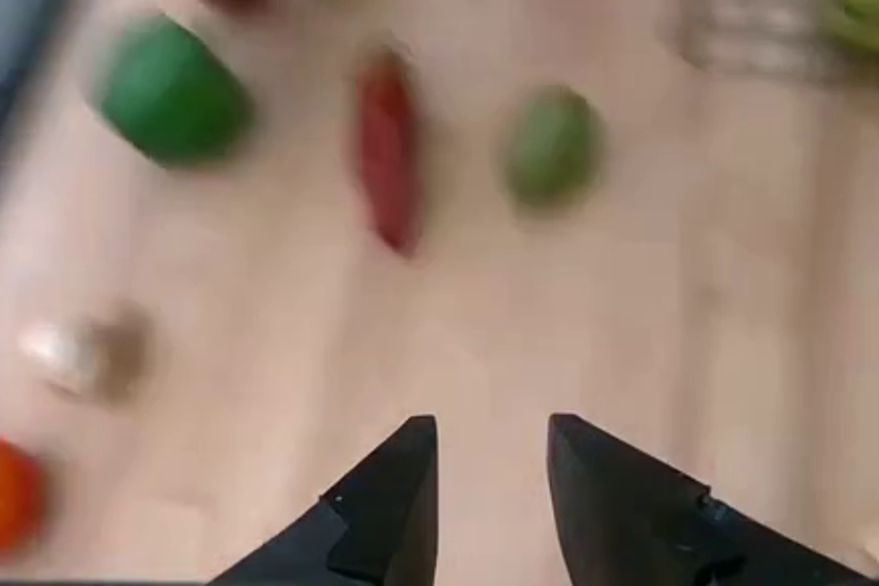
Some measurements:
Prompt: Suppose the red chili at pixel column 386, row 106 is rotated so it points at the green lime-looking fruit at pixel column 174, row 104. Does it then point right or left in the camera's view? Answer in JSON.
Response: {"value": "left"}

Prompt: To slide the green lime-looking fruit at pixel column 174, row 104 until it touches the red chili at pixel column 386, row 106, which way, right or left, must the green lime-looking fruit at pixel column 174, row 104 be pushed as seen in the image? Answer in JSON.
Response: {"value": "right"}

